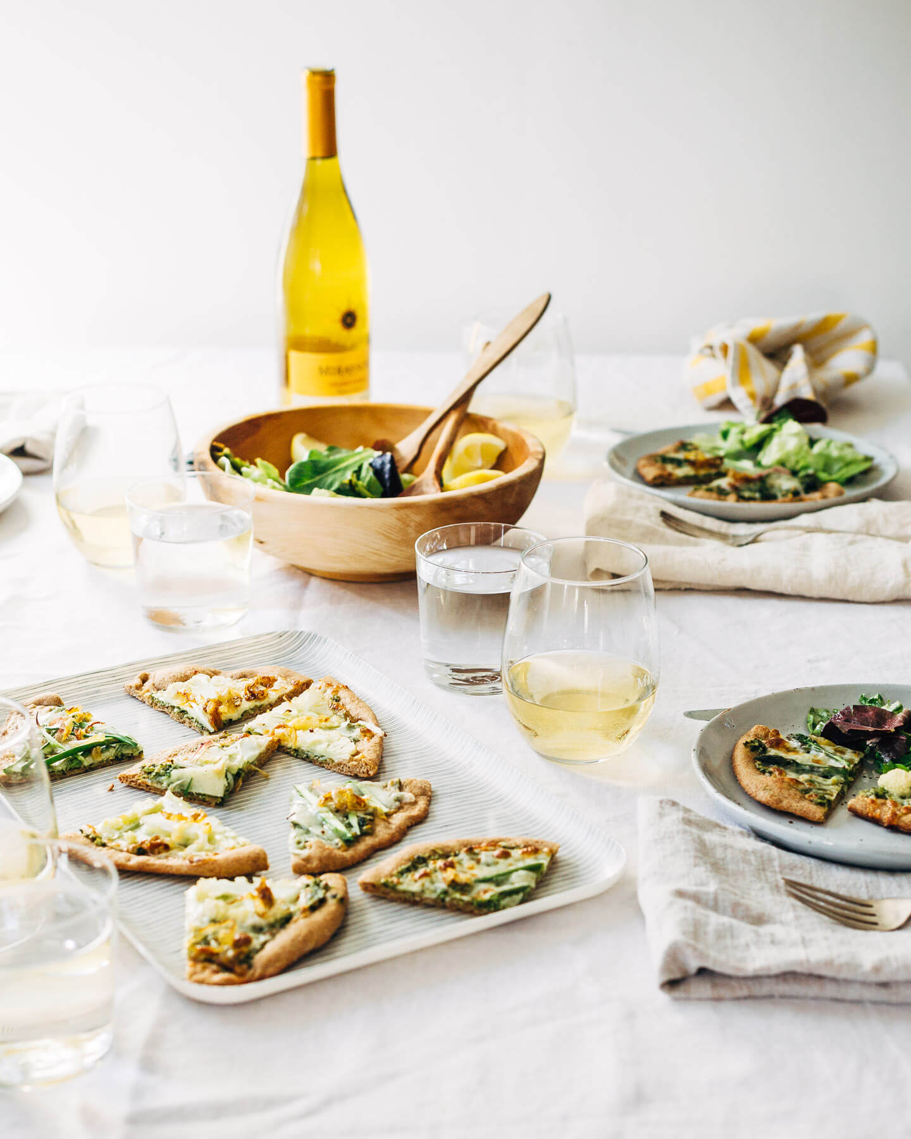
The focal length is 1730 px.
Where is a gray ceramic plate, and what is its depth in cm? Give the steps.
Position in the image: (748, 509)
Opposite edges: (607, 464), (889, 482)
Apparent size = sqrt((889 - 607)**2 + (482 - 464)**2) = 283 px
True size ~ 23.1 cm
Depth = focal length * true size / apparent size = 1730 * 23.1 / 283 = 141.2 cm
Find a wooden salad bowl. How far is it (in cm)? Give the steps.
Position in the image: (368, 519)
Opposite edges: (197, 468), (535, 489)
Apparent size = sqrt((535 - 197)**2 + (489 - 468)**2) = 339 px
True size ~ 23.2 cm
Depth = focal length * true size / apparent size = 1730 * 23.2 / 339 = 118.4 cm
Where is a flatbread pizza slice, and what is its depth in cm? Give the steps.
Position in the image: (173, 841)
Opposite edges: (64, 836), (267, 857)
Apparent size = sqrt((267 - 64)**2 + (857 - 836)**2) = 204 px
True size ~ 10.4 cm
Depth = focal length * true size / apparent size = 1730 * 10.4 / 204 = 88.2 cm
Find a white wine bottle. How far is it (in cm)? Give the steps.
Position in the image: (324, 269)
Opposite edges: (320, 71), (327, 401)
Apparent size = sqrt((327 - 320)**2 + (401 - 71)**2) = 330 px
True size ~ 29.2 cm
Depth = focal length * true size / apparent size = 1730 * 29.2 / 330 = 153.1 cm
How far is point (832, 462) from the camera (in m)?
1.416
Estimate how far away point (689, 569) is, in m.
1.220
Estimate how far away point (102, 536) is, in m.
1.230
